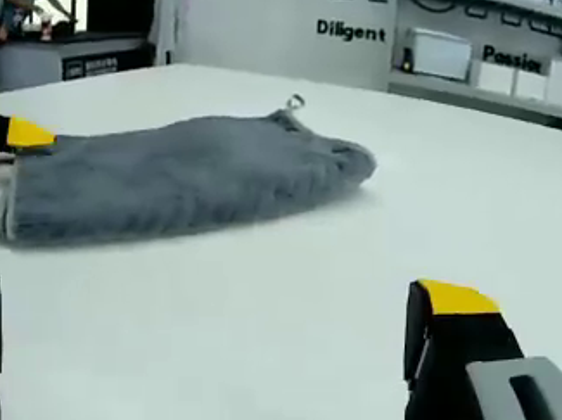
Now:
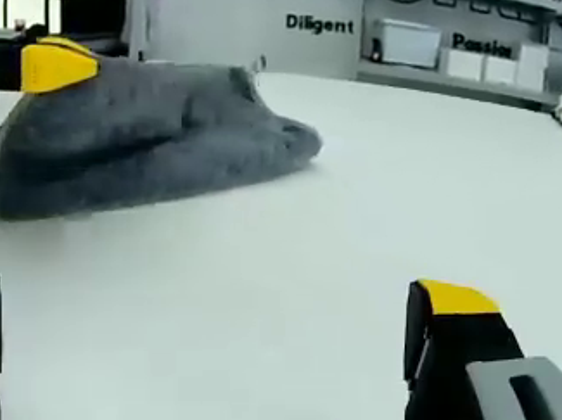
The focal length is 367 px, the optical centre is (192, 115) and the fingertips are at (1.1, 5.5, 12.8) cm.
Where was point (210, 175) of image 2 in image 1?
[255, 198]
